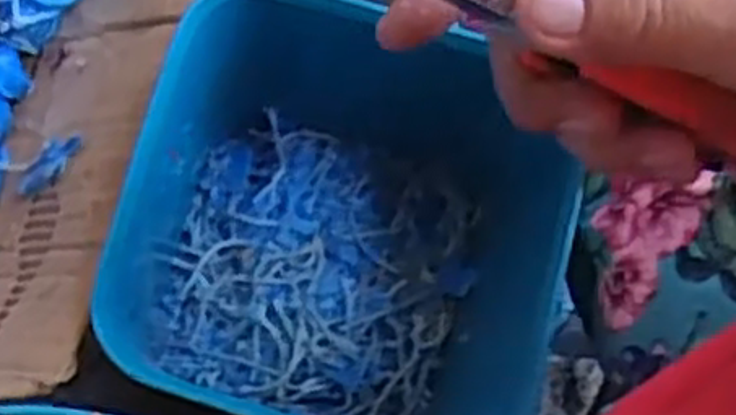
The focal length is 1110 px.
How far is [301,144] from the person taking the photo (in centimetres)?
63.3

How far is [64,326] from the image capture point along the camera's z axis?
469 millimetres

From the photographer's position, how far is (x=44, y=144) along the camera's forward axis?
542 mm

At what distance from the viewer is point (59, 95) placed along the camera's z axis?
21.98 inches

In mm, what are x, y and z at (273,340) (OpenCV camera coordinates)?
(-52, 73, 607)

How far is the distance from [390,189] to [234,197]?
89mm

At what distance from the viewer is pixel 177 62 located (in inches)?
19.86

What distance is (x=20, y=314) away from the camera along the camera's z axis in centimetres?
49.3

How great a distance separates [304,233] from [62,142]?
0.489 ft

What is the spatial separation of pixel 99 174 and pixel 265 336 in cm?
15.0

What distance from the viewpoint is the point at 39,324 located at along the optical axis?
47.9 centimetres

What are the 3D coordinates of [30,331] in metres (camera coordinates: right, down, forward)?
(-0.150, 0.055, 0.479)

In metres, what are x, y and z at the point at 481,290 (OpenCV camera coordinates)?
(0.058, 0.044, 0.597)

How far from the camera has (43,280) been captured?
0.498 metres

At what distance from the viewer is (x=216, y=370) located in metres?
0.616
